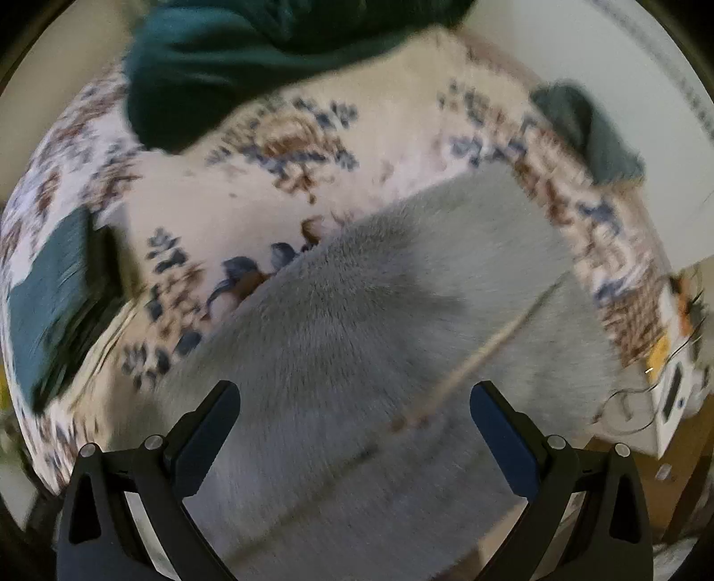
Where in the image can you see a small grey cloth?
[588, 130]

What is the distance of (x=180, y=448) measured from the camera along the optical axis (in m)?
0.070

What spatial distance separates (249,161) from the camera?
1.262 ft

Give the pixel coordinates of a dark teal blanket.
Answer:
(250, 58)

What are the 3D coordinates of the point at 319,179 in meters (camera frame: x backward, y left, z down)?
(-0.380, 0.058, -0.185)

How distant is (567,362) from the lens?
311mm

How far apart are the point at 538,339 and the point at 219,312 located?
450mm

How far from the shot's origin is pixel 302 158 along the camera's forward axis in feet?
1.266

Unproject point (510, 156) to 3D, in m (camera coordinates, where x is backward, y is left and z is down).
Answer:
(-0.398, -0.287, -0.275)

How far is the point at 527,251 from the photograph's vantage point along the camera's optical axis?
0.353 meters

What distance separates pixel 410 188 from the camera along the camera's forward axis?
0.379 m

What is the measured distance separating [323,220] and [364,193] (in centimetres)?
7.2

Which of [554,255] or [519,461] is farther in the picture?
[554,255]

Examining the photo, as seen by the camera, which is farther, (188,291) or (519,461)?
(188,291)

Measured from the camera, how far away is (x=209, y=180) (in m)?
0.379

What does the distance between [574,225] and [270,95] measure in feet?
2.078

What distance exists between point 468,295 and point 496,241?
10.0cm

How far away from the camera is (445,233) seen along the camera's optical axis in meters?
0.359
